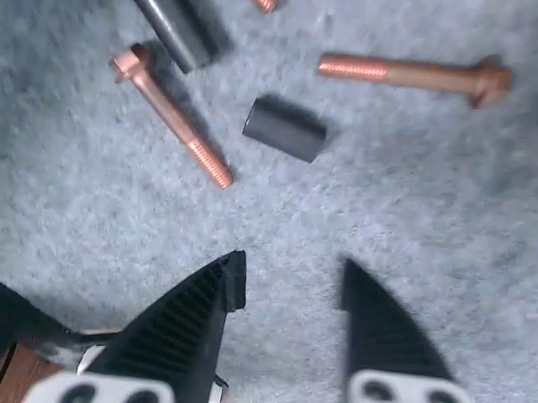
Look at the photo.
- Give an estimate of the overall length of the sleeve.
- 3.5 centimetres
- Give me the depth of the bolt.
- 16.6 centimetres
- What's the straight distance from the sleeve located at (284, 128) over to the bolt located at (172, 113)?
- 4.9 centimetres
